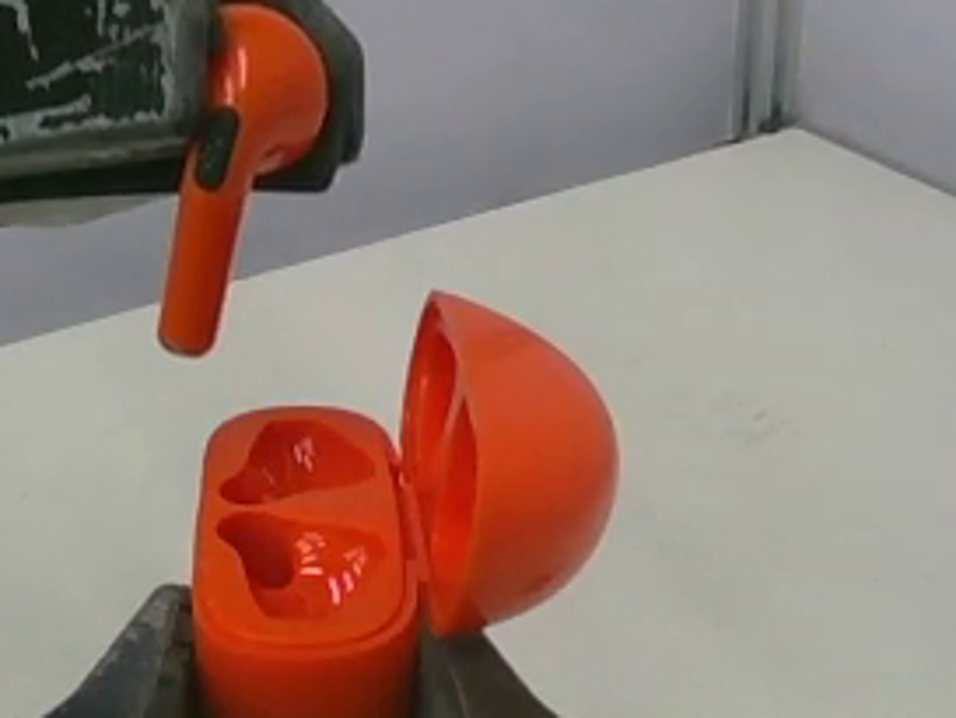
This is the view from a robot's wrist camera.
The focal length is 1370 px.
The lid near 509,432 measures 0.021 meters across.
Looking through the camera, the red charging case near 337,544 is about 0.131 meters away.
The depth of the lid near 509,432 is 0.118 meters.
